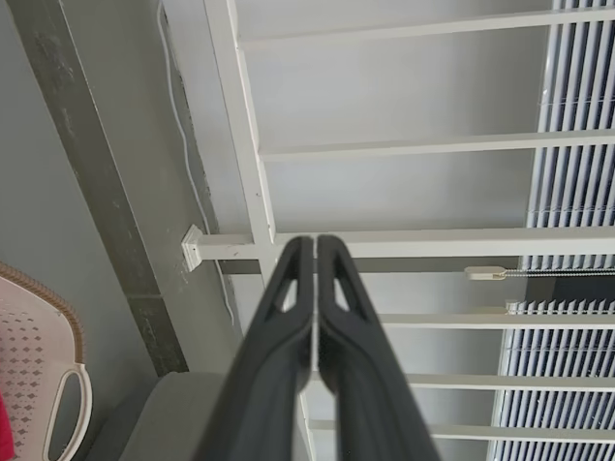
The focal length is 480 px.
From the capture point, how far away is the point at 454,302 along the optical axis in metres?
1.197

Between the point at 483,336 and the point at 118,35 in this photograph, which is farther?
the point at 483,336

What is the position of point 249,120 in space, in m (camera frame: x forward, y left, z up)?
(0.794, 0.098, 0.186)

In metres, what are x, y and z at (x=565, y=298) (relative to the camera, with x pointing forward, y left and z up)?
(1.023, -0.550, -0.146)

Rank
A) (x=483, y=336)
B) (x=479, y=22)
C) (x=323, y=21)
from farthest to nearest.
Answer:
(x=483, y=336), (x=323, y=21), (x=479, y=22)

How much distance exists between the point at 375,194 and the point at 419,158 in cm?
13.4

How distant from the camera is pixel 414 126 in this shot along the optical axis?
40.68 inches

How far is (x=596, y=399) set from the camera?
1.101m

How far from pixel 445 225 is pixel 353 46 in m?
0.479

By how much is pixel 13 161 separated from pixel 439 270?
90.9 centimetres

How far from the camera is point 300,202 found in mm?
1159

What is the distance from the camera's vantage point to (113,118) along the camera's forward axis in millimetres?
716

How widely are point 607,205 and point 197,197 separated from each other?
31.70 inches

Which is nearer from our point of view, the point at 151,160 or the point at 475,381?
the point at 151,160

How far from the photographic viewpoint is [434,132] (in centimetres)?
103.6

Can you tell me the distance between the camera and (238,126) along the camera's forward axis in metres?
0.797

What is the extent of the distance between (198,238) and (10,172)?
415 mm

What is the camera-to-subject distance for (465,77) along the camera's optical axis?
965 millimetres

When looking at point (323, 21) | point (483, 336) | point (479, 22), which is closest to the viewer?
point (479, 22)

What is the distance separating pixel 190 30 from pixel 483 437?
1151mm

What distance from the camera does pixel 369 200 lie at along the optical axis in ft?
3.740

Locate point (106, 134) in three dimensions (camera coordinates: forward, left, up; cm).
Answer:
(69.8, 30.1, 14.5)
